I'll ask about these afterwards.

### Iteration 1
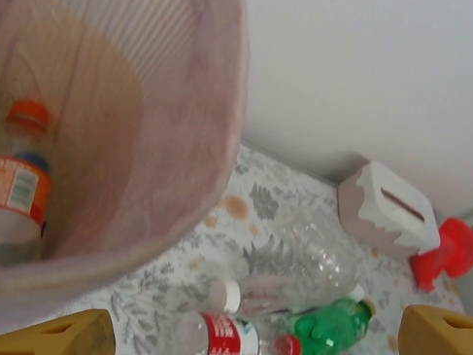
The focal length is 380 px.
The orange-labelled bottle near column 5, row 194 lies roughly twenty-four centimetres from the fingertips.

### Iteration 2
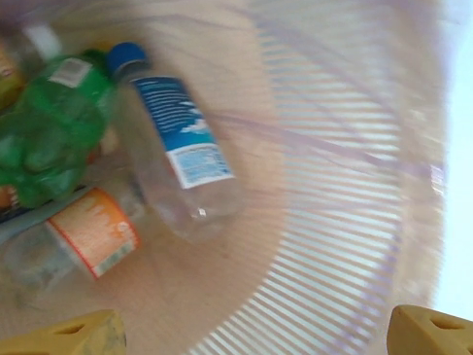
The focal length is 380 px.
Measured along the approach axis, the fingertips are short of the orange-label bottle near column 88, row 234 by fifteen centimetres.

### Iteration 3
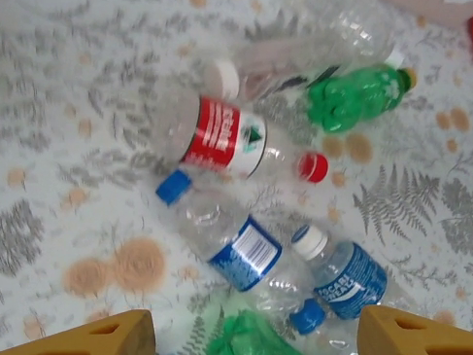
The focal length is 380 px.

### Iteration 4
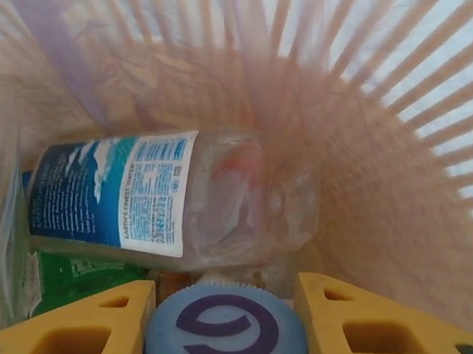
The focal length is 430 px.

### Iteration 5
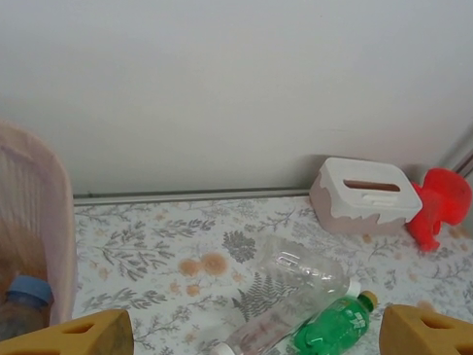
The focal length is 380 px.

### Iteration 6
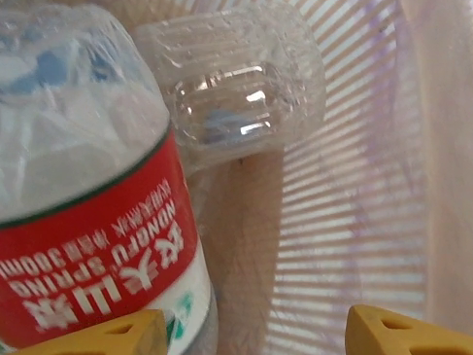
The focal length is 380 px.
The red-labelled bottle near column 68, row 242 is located five centimetres from the end effector's fingertips.
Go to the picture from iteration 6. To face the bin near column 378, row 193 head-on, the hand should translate four centimetres to the right and one centimetre up.
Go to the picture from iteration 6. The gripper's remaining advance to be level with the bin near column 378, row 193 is five centimetres.
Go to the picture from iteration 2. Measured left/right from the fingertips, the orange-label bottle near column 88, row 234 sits eleven centimetres to the left.
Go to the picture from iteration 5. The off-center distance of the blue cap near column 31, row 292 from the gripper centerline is seventeen centimetres to the left.
